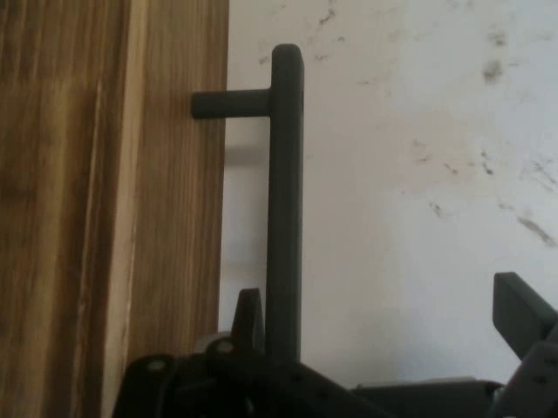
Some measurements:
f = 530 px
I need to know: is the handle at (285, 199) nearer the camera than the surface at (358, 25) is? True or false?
true
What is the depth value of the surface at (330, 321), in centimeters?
Looks like 30 cm.
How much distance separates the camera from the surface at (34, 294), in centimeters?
Maybe 18 cm.
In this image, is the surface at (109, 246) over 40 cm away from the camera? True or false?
false
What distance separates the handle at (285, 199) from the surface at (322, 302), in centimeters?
Estimated: 8 cm.
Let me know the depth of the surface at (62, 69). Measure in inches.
It's about 8 in away.
